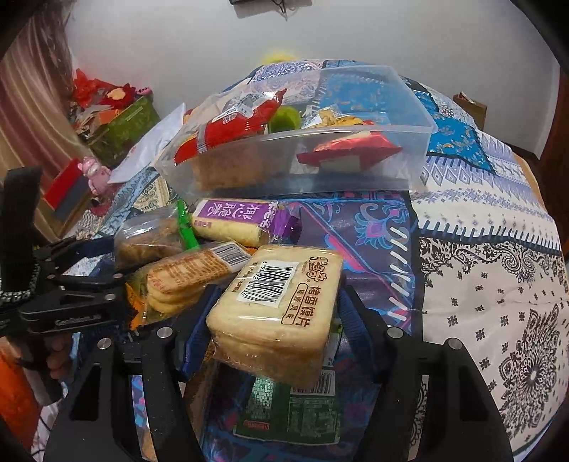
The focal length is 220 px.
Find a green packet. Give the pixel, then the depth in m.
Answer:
[288, 409], 0.087 m

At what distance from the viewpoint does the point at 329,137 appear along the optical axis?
0.146 m

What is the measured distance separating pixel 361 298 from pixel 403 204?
92 millimetres

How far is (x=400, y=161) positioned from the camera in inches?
6.00

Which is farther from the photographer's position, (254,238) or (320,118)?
(320,118)

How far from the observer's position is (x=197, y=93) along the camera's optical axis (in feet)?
3.943

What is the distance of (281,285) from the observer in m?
0.103

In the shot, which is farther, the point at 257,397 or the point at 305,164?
the point at 305,164

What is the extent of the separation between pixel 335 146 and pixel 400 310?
12.5cm

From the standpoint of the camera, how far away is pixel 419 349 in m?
0.062

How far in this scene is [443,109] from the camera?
268mm

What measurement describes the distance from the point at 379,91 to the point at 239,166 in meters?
0.218

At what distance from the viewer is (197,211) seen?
7.95 inches

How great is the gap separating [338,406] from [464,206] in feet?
0.616

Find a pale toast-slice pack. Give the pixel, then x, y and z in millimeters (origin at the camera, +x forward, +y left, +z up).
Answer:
(281,306), at (92, -1, -30)

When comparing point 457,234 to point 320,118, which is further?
point 320,118

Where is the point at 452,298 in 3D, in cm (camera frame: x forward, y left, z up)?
(10.7, -11.5, -4.1)

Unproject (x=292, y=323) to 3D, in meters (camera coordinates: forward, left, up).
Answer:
(0.083, -0.006, -0.035)

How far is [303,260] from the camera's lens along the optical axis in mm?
118
